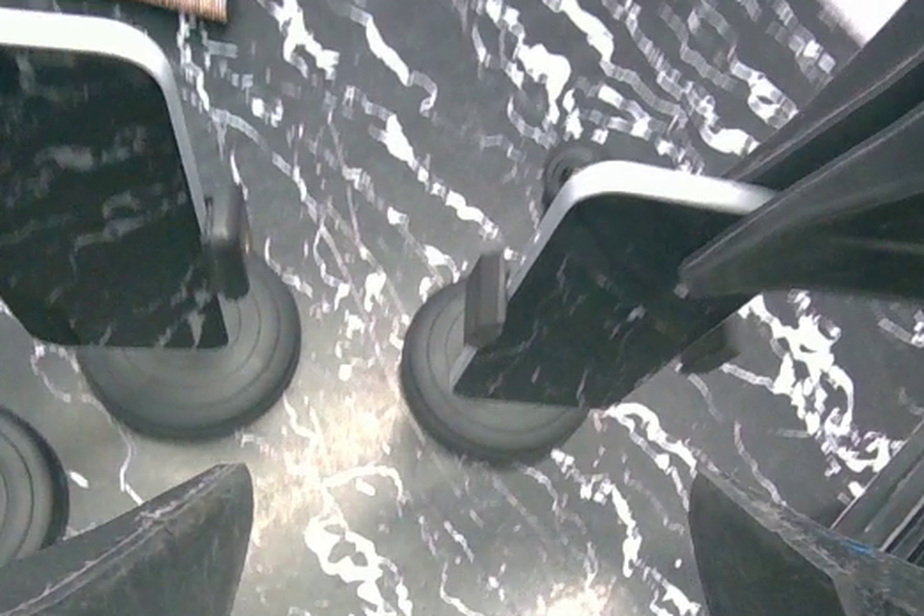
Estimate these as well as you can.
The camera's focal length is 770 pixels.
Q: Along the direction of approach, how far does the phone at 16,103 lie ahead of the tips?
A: Around 0.08 meters.
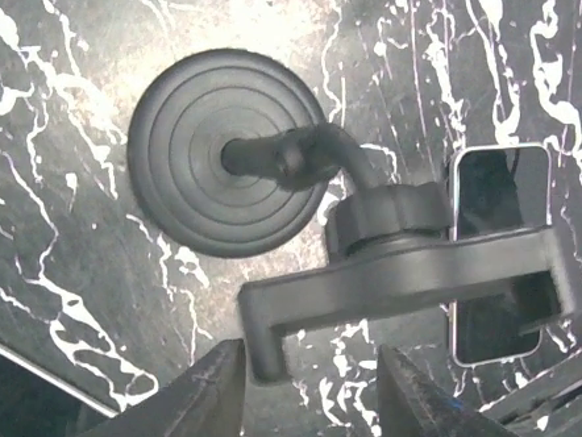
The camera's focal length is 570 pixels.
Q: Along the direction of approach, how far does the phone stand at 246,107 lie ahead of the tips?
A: Around 0.20 meters.
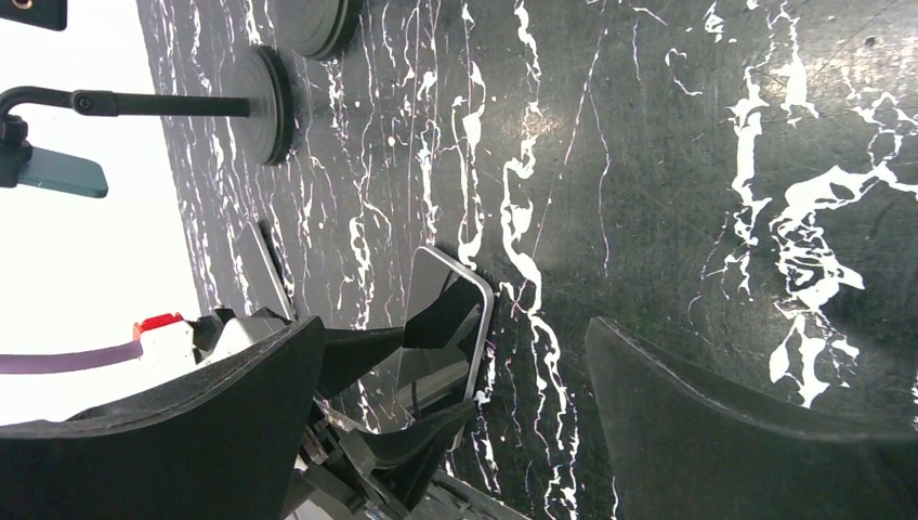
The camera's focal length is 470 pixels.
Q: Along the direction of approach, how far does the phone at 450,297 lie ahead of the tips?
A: Around 0.11 meters.
